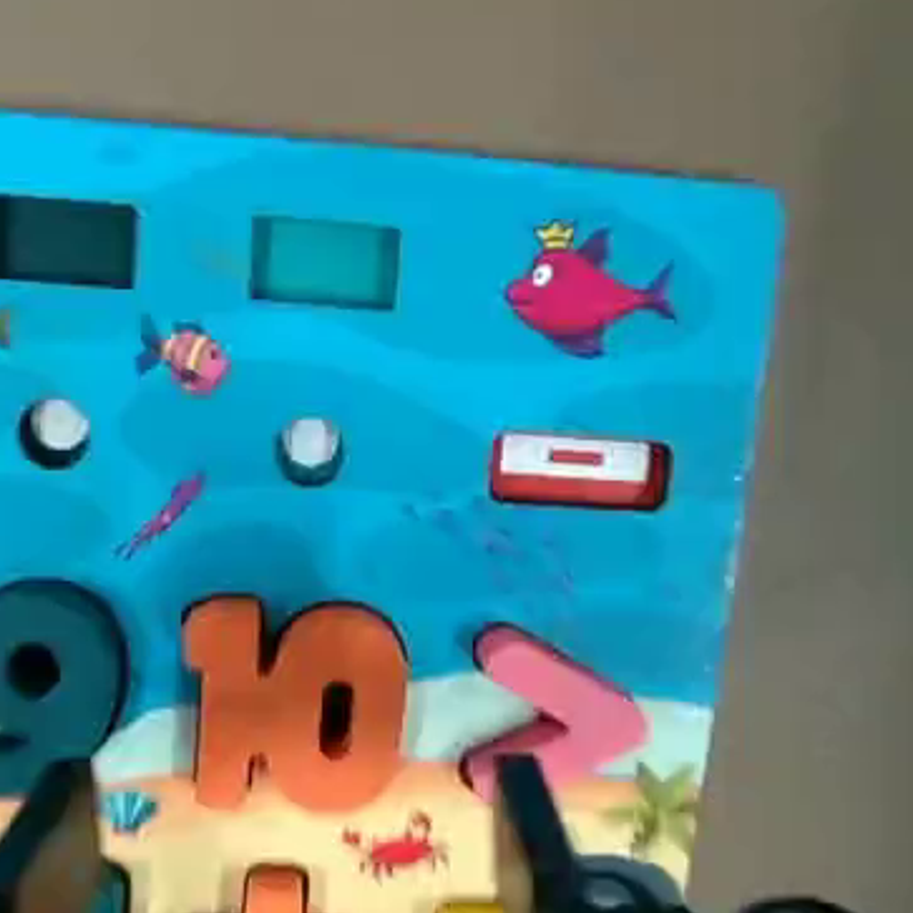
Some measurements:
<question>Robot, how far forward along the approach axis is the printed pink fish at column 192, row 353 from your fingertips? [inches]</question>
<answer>The printed pink fish at column 192, row 353: 0.9 in.</answer>
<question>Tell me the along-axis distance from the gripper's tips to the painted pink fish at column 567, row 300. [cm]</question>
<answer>2.7 cm forward.</answer>
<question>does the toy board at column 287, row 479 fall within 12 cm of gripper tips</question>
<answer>Yes.</answer>
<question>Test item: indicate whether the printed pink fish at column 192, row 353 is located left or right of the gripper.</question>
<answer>Left!</answer>
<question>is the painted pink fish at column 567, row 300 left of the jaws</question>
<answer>No.</answer>
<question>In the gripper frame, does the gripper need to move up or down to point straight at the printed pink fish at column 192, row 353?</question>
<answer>In the gripper's own frame, the vertical direction toward the printed pink fish at column 192, row 353 is up.</answer>
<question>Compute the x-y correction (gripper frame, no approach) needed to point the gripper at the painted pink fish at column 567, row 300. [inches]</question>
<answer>The gripper should go 1.8 in right and 3.1 in up.</answer>
